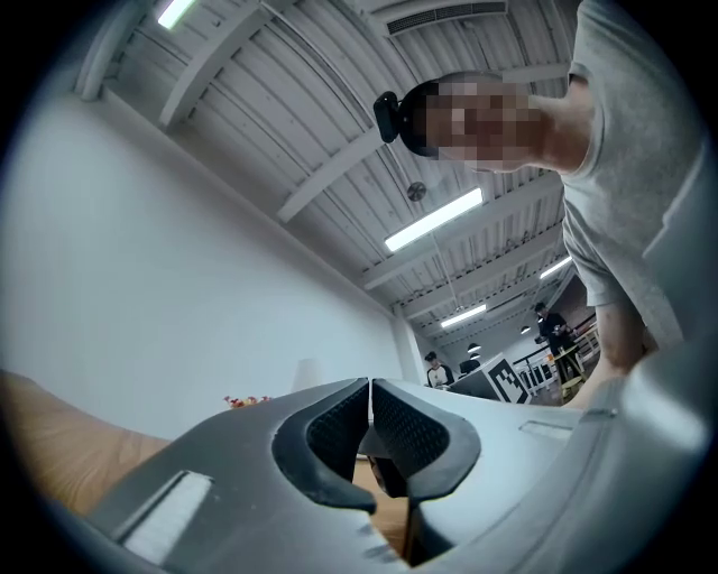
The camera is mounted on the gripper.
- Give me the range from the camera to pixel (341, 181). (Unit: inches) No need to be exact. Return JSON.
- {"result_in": 66}
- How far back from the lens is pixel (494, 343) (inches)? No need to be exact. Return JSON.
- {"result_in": 144}
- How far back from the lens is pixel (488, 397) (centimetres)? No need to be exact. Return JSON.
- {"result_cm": 12}
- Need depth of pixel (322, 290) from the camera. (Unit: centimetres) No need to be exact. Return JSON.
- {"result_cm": 198}
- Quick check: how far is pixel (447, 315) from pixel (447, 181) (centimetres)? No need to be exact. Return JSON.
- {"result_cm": 319}
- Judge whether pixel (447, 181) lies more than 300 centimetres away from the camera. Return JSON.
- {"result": false}
